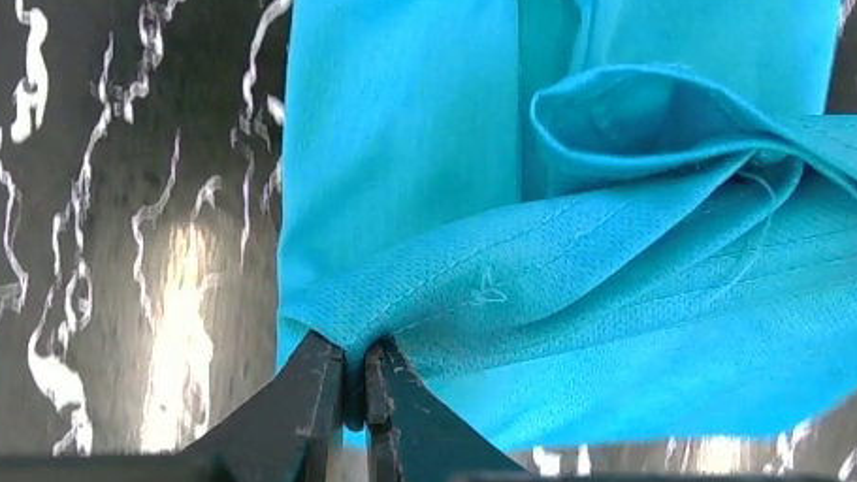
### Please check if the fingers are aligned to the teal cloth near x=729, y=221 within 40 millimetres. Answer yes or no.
No

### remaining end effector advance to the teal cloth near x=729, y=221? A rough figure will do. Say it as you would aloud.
Thirty-one millimetres

